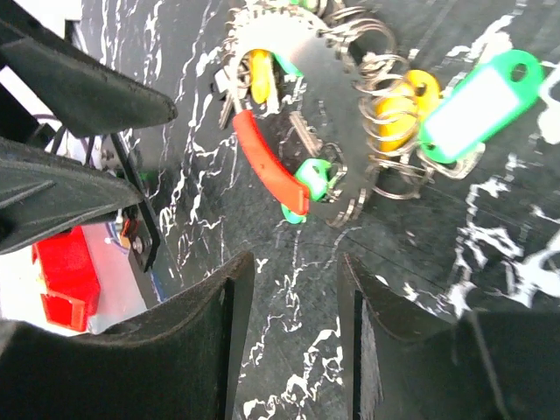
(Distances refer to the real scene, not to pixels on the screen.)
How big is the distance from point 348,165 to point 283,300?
4.36 inches

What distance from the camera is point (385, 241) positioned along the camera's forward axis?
6.93 inches

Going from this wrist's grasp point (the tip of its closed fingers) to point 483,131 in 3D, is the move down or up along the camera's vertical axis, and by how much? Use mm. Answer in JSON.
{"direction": "up", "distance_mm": 47}

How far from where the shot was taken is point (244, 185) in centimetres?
27.0

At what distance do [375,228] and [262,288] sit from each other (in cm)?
11.4

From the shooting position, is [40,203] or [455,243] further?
[40,203]

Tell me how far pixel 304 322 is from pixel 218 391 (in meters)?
0.146

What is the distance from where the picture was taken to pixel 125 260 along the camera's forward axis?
0.539 metres

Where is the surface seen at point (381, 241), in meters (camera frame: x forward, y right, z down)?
(0.178, 0.049, 0.015)

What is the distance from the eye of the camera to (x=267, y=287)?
26.2 cm

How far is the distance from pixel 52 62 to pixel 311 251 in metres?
0.171

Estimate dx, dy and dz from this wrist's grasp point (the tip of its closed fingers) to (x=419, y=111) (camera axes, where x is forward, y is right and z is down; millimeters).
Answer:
(2, 52, -59)

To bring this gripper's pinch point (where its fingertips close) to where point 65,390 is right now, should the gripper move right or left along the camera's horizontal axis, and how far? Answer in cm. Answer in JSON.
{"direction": "left", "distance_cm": 2.9}

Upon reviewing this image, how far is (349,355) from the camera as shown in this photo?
0.344 feet

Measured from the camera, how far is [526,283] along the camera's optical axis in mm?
127

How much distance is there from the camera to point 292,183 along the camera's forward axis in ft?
0.679

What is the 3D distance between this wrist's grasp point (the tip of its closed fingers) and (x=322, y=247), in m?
0.066

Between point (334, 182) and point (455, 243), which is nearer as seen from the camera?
point (455, 243)

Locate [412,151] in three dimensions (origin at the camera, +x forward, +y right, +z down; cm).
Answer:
(15.8, 5.7, -2.5)

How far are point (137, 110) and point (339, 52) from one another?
12.3 cm

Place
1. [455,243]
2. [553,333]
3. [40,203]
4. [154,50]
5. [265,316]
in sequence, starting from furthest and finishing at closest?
1. [154,50]
2. [265,316]
3. [40,203]
4. [455,243]
5. [553,333]

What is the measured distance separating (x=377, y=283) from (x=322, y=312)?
122 millimetres

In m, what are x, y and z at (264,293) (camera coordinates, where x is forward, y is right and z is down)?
(0.266, -0.010, 0.058)

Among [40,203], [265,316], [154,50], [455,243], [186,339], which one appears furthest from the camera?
[154,50]

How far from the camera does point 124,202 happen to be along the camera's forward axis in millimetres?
184

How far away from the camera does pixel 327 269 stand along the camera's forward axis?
21.1cm
